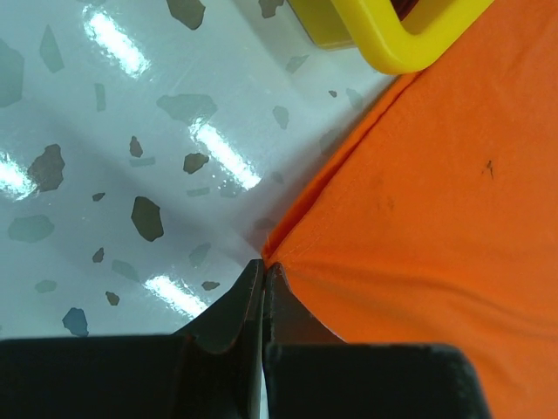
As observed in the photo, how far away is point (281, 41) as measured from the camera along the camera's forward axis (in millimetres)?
158

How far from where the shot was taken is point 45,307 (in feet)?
0.471

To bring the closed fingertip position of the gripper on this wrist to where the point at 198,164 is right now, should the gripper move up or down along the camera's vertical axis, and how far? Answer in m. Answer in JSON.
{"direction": "up", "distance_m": 0.046}

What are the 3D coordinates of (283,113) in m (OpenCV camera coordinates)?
(0.000, -0.049, 0.167)

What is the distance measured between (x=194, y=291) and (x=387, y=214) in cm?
11.5

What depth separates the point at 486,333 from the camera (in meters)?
0.265

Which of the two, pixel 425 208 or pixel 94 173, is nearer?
pixel 94 173

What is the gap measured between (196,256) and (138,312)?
3.8cm

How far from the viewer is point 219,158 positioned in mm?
159

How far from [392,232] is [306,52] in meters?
0.110

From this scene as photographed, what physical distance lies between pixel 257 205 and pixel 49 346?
0.465 ft

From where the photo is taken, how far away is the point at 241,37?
0.492 ft

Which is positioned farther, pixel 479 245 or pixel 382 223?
pixel 479 245

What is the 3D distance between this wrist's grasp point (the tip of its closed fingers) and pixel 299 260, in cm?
3.1

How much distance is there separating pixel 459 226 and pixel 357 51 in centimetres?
13.0

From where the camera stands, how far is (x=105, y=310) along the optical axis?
15.4cm

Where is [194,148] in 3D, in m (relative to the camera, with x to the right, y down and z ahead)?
(-0.041, -0.029, 0.154)

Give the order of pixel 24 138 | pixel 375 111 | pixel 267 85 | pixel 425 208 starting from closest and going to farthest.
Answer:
pixel 24 138, pixel 267 85, pixel 375 111, pixel 425 208

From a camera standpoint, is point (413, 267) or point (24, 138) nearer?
point (24, 138)

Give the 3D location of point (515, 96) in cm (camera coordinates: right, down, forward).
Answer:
(15.1, -7.6, 21.9)

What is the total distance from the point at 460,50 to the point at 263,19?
119mm

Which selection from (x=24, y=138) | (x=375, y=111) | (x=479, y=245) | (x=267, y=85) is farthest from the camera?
(x=479, y=245)

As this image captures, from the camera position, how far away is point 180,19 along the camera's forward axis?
138mm

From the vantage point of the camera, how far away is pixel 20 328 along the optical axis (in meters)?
0.141

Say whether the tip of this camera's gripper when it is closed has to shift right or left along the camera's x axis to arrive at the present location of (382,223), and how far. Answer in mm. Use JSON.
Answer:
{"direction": "right", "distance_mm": 64}

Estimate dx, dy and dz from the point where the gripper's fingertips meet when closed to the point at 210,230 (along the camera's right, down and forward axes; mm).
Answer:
(-28, -16, 18)

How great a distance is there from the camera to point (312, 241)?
0.178 metres
